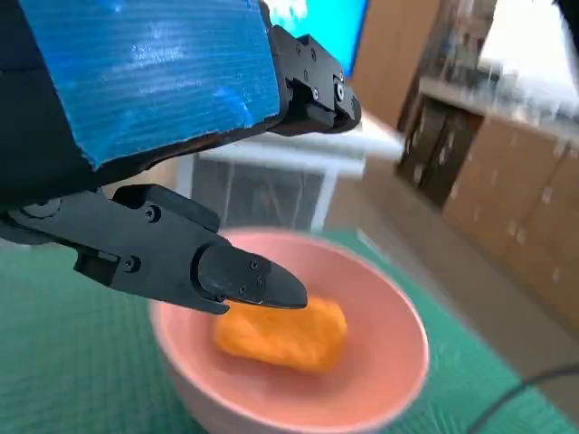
**I'd like to know how much farther pixel column 351, row 202 is than the bowl seen at column 389, row 357 from where the camera is. [m] No need to be exact. Just the number.**
2.5

**What's the z-distance of pixel column 502, row 27 from the camera? [m] No need to be exact. Just the number.**
2.8

**Is pixel column 467, row 31 less than 1.6 m away from where the picture was taken? True or false?**
False

**Can you tell if pixel column 523, row 246 is more than 1 m away from the camera? True or false?**
True

